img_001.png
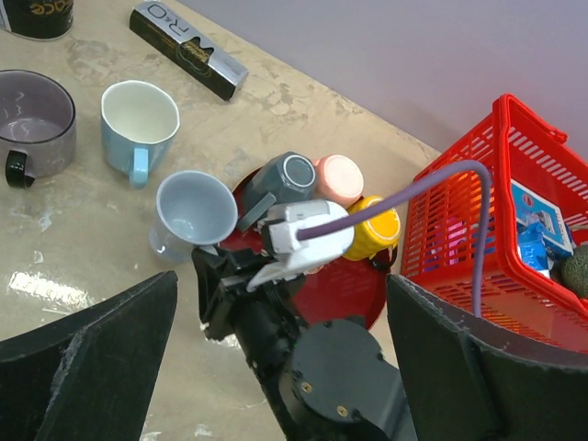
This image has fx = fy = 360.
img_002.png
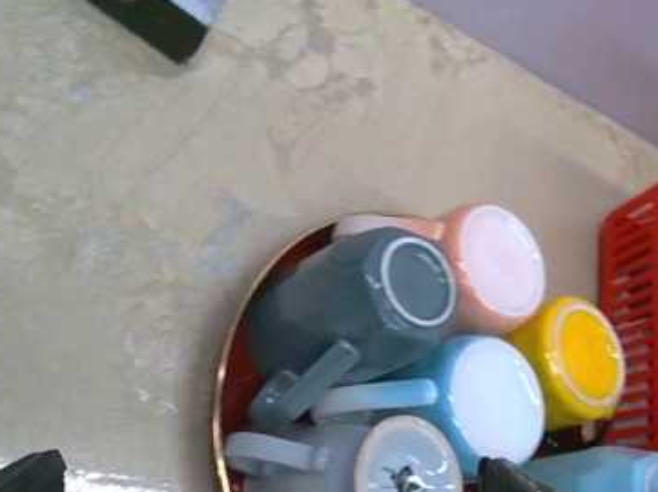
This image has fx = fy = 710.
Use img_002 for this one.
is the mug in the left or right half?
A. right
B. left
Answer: A.
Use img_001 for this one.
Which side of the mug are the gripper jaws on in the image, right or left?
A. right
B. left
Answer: A.
